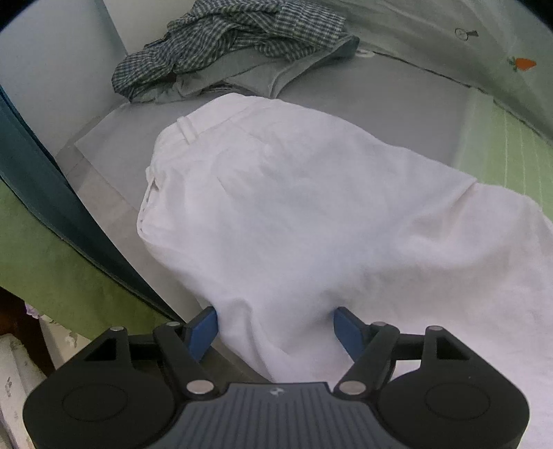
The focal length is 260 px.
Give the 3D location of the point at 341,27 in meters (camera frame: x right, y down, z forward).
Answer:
(0.097, -0.332, 0.293)

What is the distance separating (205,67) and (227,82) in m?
0.061

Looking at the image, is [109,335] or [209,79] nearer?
[109,335]

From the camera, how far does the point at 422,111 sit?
1.147 ft

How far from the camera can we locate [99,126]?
1.326ft

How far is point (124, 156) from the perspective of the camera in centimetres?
33.3

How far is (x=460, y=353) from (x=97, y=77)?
0.761 m

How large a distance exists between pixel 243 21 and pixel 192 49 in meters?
0.104

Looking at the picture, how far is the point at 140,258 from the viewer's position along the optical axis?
247mm

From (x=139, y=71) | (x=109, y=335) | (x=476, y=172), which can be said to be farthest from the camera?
(x=139, y=71)

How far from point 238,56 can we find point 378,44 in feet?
1.078

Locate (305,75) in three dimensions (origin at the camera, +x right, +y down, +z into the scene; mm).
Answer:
(48, -303, 408)

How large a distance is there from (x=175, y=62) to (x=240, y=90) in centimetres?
15.5

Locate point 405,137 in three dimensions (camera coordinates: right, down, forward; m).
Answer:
(0.180, -0.146, 0.317)

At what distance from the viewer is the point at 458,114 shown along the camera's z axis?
0.350 m

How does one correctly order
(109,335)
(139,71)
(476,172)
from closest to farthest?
(109,335), (476,172), (139,71)

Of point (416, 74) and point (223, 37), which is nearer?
point (223, 37)

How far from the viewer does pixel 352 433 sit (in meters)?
0.041

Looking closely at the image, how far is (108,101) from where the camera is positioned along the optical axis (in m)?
0.460

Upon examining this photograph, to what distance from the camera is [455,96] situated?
0.376 meters

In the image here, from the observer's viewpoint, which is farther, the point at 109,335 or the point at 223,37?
the point at 223,37

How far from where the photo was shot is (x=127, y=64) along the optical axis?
38.4 centimetres

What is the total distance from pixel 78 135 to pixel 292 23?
49.9 centimetres
